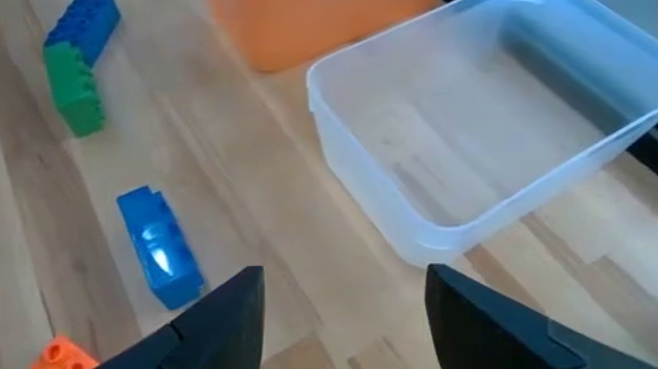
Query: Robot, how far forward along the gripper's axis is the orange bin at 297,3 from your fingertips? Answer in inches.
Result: 9.1 inches ahead.
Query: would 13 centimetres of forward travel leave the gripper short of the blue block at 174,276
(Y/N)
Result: N.
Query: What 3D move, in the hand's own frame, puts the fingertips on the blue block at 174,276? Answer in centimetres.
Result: The fingertips will meet the blue block at 174,276 after a gripper-frame move of 7.9 centimetres to the left, 5.8 centimetres down and 10.6 centimetres forward.
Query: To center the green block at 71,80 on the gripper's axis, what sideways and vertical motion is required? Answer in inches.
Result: Move 6.8 inches to the left and 1.1 inches up.
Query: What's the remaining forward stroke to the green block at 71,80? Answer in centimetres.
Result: Around 21.8 centimetres forward.
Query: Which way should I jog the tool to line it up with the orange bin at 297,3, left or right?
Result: left
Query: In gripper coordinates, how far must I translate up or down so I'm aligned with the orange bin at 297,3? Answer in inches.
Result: The up/down offset of the orange bin at 297,3 from the tool axis, in the tool frame, is 3.0 inches up.
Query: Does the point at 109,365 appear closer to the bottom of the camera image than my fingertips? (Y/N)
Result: Y.
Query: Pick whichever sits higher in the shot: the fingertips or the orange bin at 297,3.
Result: The orange bin at 297,3 is higher in the shot.
